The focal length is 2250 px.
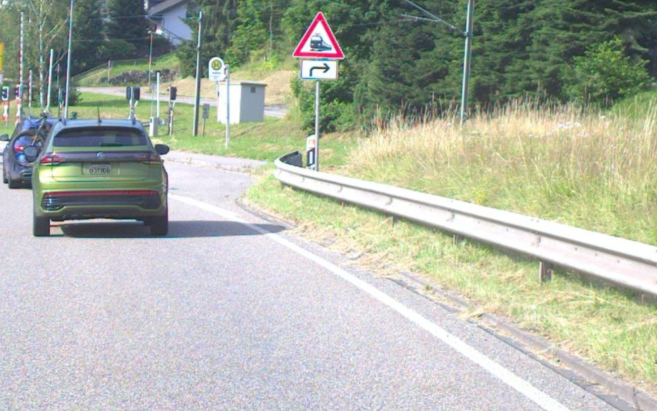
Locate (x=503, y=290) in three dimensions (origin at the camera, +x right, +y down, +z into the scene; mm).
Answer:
(1357, 658, 17593)

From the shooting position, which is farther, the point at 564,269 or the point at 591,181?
the point at 591,181

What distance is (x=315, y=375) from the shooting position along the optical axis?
13316 millimetres

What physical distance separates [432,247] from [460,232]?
0.73 m

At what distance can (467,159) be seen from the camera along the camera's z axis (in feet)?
108

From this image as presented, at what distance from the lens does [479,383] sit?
1304 centimetres

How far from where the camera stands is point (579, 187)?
82.5 feet

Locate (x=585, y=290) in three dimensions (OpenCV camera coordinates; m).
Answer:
(1.88, 0.62, 16.58)

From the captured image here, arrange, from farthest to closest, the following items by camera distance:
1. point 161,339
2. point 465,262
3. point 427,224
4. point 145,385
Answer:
point 427,224 > point 465,262 > point 161,339 > point 145,385

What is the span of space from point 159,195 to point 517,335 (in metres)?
11.9

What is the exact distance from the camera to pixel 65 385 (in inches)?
499

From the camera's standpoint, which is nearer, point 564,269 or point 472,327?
point 472,327

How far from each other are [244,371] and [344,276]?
775cm

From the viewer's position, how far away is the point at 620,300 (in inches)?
610

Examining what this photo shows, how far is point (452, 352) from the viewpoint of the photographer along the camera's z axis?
14.7m

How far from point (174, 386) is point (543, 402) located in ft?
6.85

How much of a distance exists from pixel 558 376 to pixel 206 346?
2.58 meters

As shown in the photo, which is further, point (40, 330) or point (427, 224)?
point (427, 224)

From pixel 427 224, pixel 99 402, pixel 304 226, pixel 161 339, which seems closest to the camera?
pixel 99 402

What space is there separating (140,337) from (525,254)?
5.47 meters

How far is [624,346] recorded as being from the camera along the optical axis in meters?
13.4

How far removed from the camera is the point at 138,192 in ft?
89.1

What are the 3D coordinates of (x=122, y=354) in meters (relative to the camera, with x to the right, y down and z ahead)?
(-1.31, 0.94, 14.29)
